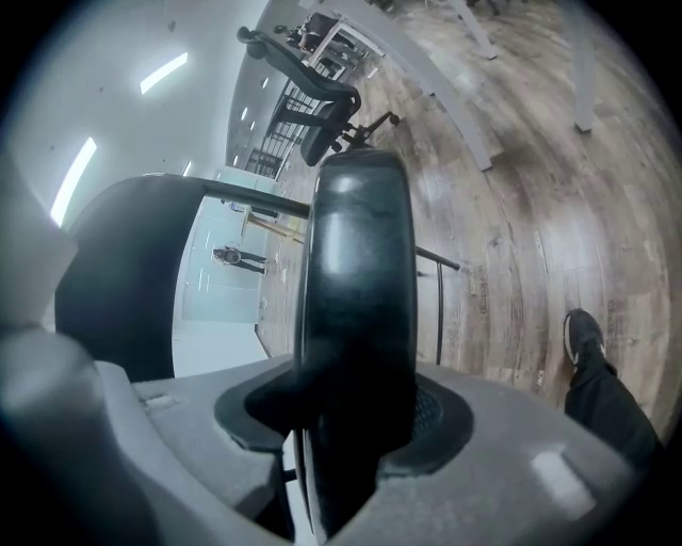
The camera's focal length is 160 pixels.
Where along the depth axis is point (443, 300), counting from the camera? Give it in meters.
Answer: about 0.57m
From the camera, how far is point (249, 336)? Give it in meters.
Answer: about 3.66m
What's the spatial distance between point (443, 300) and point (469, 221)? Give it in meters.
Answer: about 0.32m
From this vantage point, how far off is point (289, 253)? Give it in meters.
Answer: about 2.39m
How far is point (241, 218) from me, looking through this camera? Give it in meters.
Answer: about 4.49m
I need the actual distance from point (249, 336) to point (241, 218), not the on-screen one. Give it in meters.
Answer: about 3.63m
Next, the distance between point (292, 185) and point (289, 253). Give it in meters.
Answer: about 1.72m
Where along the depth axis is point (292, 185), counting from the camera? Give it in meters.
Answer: about 3.05m
